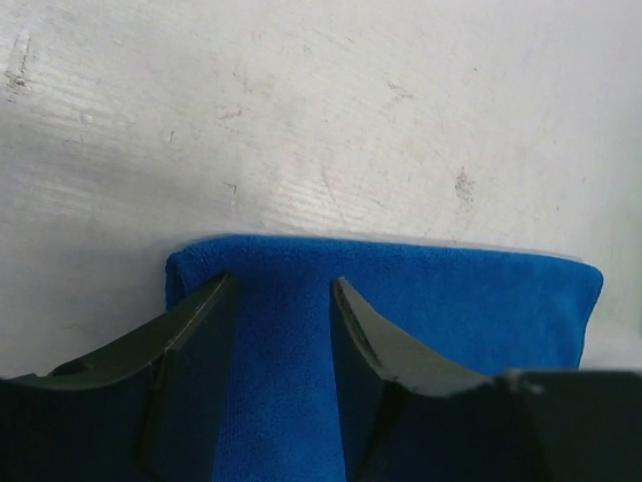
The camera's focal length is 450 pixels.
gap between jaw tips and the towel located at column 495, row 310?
The Euclidean distance from the gripper fingertips to the towel is 16.1 centimeters.

